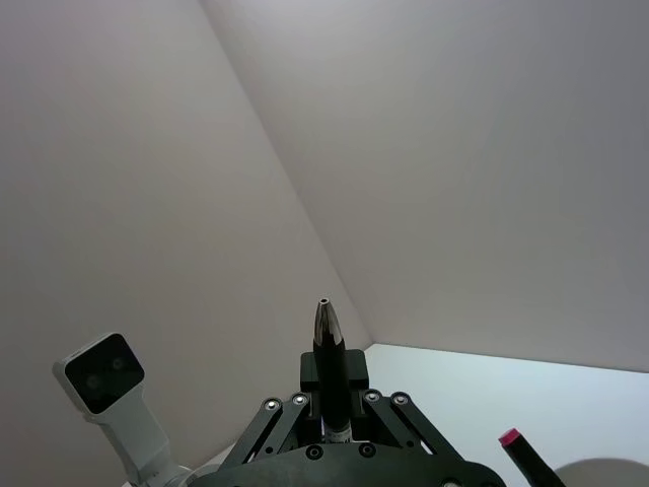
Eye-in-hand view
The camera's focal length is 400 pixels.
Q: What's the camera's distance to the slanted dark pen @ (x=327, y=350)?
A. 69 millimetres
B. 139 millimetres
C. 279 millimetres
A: B
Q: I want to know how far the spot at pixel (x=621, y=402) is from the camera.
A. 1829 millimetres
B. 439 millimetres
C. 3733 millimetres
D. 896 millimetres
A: B
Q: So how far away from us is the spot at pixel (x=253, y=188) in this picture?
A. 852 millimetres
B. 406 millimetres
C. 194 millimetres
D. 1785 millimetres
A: A
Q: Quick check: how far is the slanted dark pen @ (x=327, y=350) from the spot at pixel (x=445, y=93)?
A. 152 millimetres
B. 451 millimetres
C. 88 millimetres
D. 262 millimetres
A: B
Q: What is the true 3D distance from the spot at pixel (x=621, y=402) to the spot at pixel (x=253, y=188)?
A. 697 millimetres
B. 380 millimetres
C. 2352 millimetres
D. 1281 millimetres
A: A
